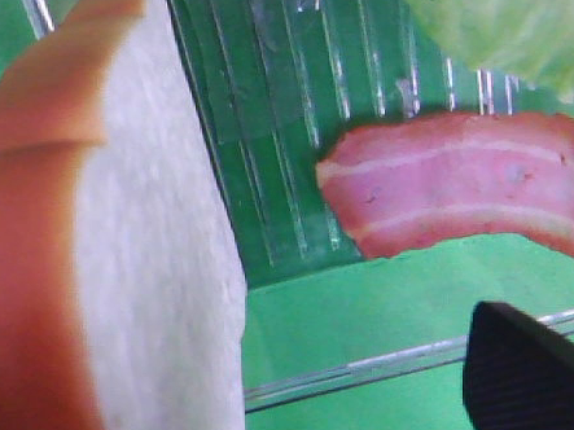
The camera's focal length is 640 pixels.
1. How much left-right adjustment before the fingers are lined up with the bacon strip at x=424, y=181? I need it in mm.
right: 67
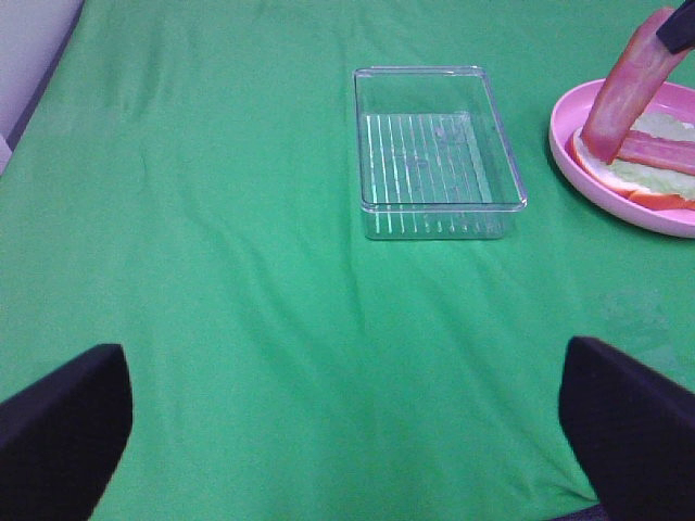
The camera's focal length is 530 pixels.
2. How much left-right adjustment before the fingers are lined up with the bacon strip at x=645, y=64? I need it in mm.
right: 247
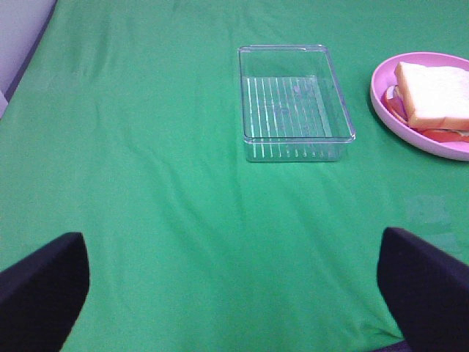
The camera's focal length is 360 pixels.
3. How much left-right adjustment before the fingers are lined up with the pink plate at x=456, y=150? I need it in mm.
right: 277
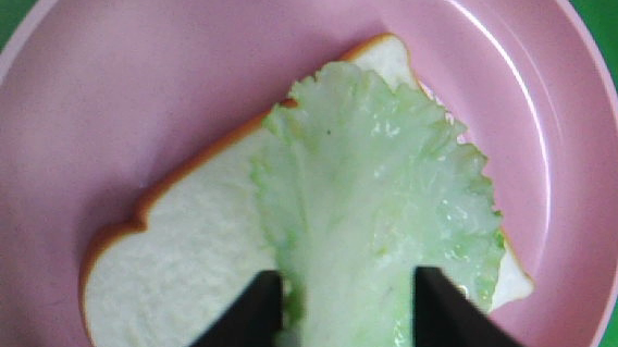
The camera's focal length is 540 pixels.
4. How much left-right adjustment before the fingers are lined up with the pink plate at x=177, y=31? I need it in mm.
left: 51
